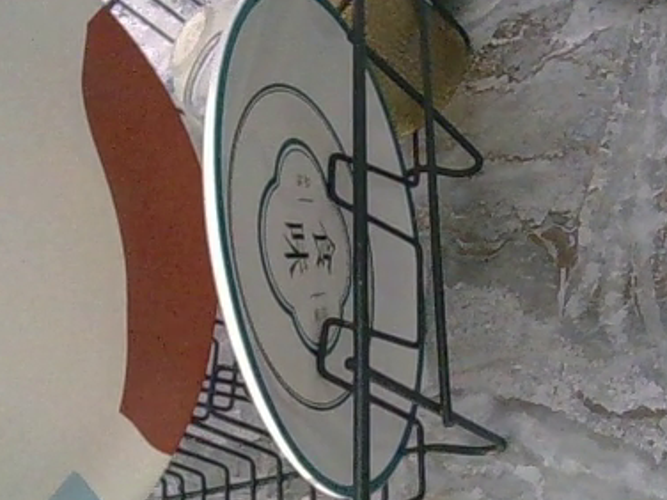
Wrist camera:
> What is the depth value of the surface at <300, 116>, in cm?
Roughly 27.5 cm from the viewpoint.
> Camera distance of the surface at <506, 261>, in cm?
33.3 cm, roughly.
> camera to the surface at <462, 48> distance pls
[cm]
It's roughly 39.2 cm from the lens.
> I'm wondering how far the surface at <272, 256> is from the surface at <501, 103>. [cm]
Somewhere around 18.3 cm.
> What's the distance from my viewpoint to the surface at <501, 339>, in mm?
Somewhere near 319 mm.
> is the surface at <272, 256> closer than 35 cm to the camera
yes
